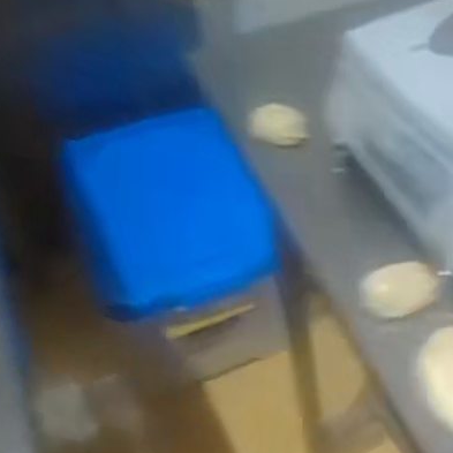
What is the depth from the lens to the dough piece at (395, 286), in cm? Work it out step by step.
Edges: (359, 289), (439, 289)
True size across the line of sight ≈ 6.2 cm
Size in pixels = 439 - 359 = 80 px
Focal length ≈ 760 px
Depth = focal length * true size / size in pixels = 760 * 6.2 / 80 = 58.9 cm
